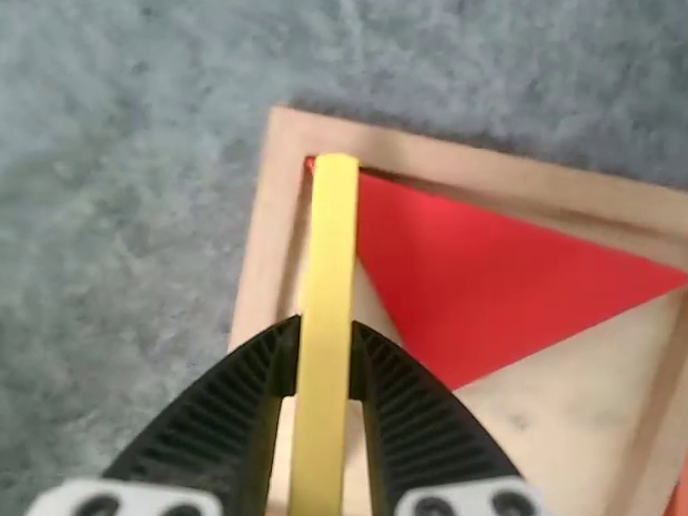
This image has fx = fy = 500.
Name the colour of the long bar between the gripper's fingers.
Bright yellow
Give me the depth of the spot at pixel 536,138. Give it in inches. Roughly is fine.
5
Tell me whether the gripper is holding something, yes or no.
Yes, there is a long bar between the gripper's fingers.
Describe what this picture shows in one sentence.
A gripper with black ridged fingers holds a long yellow bar above a wooden tray with a flat red triangle in it, on a mottled grey surface.
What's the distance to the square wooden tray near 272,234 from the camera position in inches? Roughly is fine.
5
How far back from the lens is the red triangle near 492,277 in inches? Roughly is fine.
5
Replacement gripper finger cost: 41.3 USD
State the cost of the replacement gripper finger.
The replacement gripper finger costs 41.3 USD.
